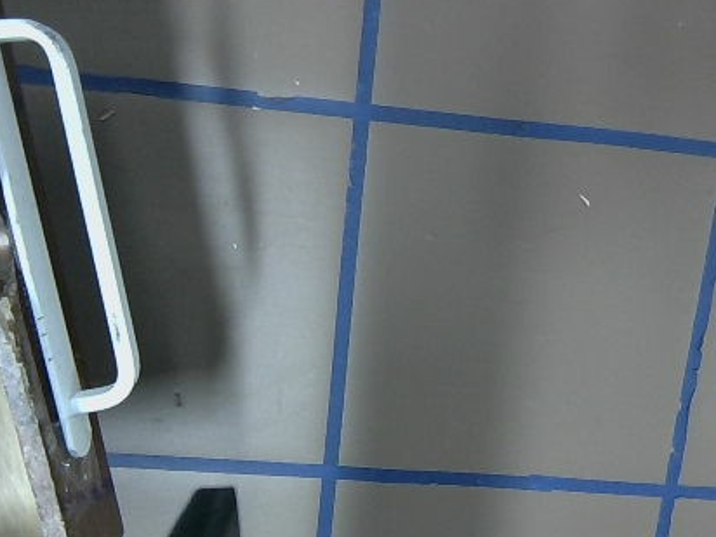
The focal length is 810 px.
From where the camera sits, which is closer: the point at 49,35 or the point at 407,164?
the point at 49,35

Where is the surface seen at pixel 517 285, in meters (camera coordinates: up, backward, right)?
(-0.011, -0.519, 0.103)

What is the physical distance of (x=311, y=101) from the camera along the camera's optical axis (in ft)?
1.63

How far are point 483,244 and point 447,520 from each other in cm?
19.2

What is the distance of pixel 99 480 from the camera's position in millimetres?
425

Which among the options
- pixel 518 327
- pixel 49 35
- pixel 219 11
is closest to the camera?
pixel 49 35

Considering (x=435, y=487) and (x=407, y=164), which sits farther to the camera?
(x=435, y=487)

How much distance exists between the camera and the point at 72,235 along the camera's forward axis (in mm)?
509

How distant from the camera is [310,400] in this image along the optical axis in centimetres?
53.0

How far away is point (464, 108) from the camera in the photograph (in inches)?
19.65

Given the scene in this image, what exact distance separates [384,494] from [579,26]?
0.33 meters

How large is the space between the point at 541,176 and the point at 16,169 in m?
0.30

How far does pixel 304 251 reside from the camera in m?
0.51

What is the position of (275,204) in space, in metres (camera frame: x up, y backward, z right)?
(0.039, -0.508, -0.050)

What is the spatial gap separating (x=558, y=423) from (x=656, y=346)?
83 millimetres

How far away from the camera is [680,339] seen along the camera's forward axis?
52.8 centimetres

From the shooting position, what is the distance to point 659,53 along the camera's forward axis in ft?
1.63

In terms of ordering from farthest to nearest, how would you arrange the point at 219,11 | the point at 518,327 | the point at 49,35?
the point at 518,327
the point at 219,11
the point at 49,35

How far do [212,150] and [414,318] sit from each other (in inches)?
6.37

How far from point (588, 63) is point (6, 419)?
391 millimetres

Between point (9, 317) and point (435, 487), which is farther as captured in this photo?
point (435, 487)

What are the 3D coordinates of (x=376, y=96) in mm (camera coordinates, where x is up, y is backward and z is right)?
(104, -497, 11)

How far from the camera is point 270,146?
1.645ft
